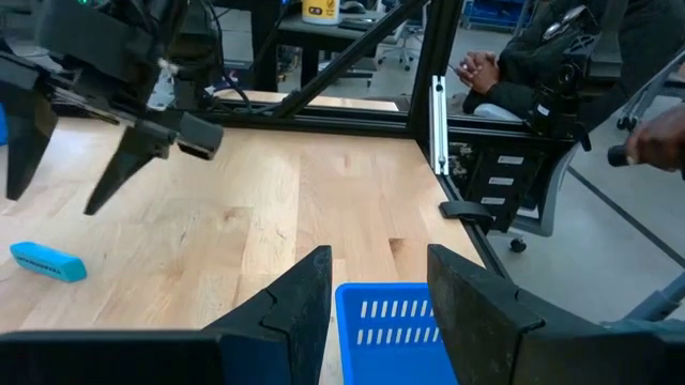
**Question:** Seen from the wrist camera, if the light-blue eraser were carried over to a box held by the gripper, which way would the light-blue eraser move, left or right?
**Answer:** right

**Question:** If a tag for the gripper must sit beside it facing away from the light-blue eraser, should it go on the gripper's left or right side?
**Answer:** right

